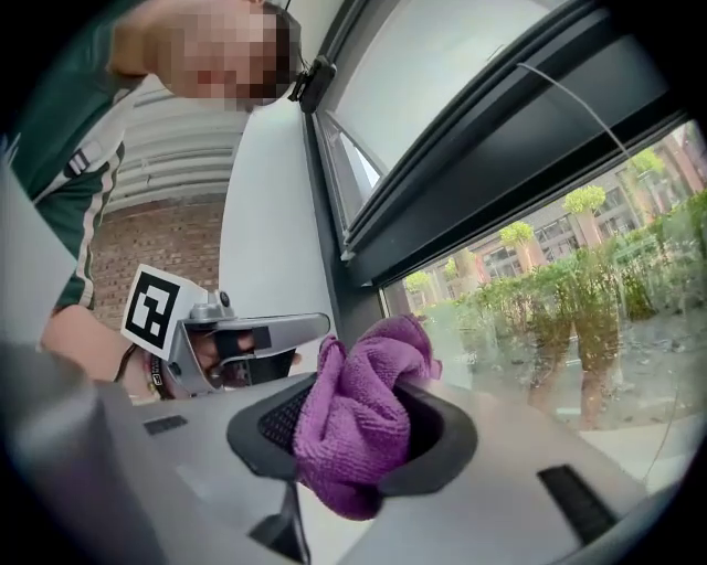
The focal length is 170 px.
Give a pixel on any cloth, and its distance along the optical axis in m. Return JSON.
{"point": [359, 417], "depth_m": 0.067}

